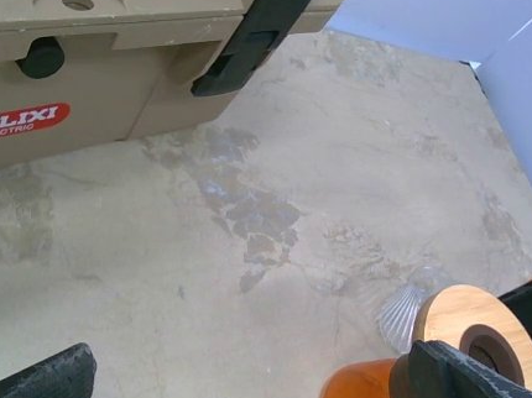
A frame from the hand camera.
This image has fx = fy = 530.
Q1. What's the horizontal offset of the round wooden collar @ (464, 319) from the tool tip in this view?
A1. Right by 12.4 cm.

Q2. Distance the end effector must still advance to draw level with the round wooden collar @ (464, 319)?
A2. 12.4 cm.

